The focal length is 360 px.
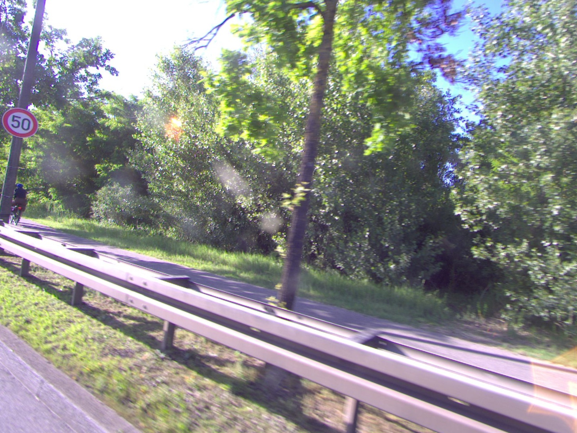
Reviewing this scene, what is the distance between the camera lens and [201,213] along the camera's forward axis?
13789mm

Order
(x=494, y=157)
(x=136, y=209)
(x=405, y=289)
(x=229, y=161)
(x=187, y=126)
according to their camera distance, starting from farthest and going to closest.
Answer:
(x=136, y=209) → (x=187, y=126) → (x=229, y=161) → (x=405, y=289) → (x=494, y=157)

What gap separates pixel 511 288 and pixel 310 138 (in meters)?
6.26

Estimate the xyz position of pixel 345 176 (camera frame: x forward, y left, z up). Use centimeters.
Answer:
(967, -157, 105)

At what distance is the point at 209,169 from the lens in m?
14.5

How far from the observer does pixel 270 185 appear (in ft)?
41.5

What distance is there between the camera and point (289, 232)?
3.21 m

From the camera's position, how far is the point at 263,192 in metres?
11.7

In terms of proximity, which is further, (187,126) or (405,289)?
(187,126)

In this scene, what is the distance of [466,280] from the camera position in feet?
37.8

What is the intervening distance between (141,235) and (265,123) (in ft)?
42.6

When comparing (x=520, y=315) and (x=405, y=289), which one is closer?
(x=520, y=315)

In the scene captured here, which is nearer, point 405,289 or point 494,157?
point 494,157

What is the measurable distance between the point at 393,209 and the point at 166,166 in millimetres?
8133

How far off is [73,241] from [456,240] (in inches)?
498

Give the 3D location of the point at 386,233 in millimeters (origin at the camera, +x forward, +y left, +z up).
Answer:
(8128, -2280, -376)

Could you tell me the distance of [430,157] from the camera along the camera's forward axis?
10119mm

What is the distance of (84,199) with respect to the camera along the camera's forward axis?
92.5 feet

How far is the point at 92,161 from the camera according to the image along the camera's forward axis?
26981mm

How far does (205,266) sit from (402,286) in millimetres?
5067

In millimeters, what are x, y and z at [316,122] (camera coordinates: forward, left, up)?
(3327, -265, 839)

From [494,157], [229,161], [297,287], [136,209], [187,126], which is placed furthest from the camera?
[136,209]

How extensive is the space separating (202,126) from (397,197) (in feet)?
24.3
